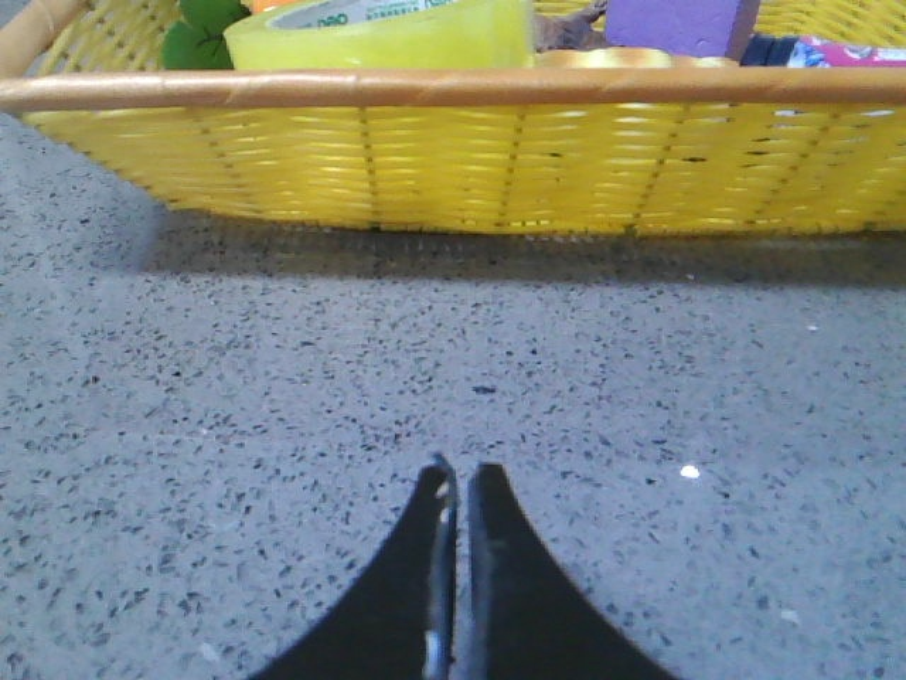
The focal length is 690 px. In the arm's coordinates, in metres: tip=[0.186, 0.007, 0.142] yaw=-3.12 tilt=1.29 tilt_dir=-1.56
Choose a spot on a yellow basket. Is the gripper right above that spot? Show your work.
Yellow basket: pixel (520, 149)
Where the gripper would land: (461, 642)
Offset right in the image ≈ 0.021 m
Offset up in the image ≈ 0.121 m
Image right, in the arm's axes = (cos(yaw), sin(yaw)) = (cos(-3.12), sin(-3.12)) = (-1.000, -0.022)
Image up, in the arm's axes = (-sin(yaw), cos(yaw)) = (0.022, -1.000)
Move = offset right * image right + offset up * image up = 0.021 * (-1.000, -0.022) + 0.121 * (0.022, -1.000) = (-0.018, -0.121) m
Target = tip + move = (0.186, 0.007) + (-0.018, -0.121) = (0.168, -0.114) m
Length of the move = sqrt((-0.018)^2 + (-0.121)^2) = 0.122 m
Lined up (within 0.02 m)? 0.122 >= 0.02, so no
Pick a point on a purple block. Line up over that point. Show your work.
Purple block: pixel (677, 27)
Where the gripper would land: (461, 642)
Offset right in the image ≈ 0.109 m
Offset up in the image ≈ 0.272 m
Image right, in the arm's axes = (cos(yaw), sin(yaw)) = (cos(-3.12), sin(-3.12)) = (-1.000, -0.022)
Image up, in the arm's axes = (-sin(yaw), cos(yaw)) = (0.022, -1.000)
Move = offset right * image right + offset up * image up = 0.109 * (-1.000, -0.022) + 0.272 * (0.022, -1.000) = (-0.103, -0.274) m
Target = tip + move = (0.186, 0.007) + (-0.103, -0.274) = (0.083, -0.267) m
Length of the move = sqrt((-0.103)^2 + (-0.274)^2) = 0.293 m
Lined up to begin with (within 0.02 m)? 0.293 >= 0.02, so no
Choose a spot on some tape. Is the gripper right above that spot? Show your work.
Tape: pixel (334, 34)
Where the gripper would land: (461, 642)
Offset right in the image ≈ -0.036 m
Offset up in the image ≈ 0.156 m
Image right, in the arm's axes = (cos(yaw), sin(yaw)) = (cos(-3.12), sin(-3.12)) = (-1.000, -0.022)
Image up, in the arm's axes = (-sin(yaw), cos(yaw)) = (0.022, -1.000)
Move = offset right * image right + offset up * image up = -0.036 * (-1.000, -0.022) + 0.156 * (0.022, -1.000) = (0.039, -0.155) m
Target = tip + move = (0.186, 0.007) + (0.039, -0.155) = (0.225, -0.148) m
Length of the move = sqrt(0.039^2 + (-0.155)^2) = 0.160 m
Lined up (within 0.02 m)? 0.160 >= 0.02, so no
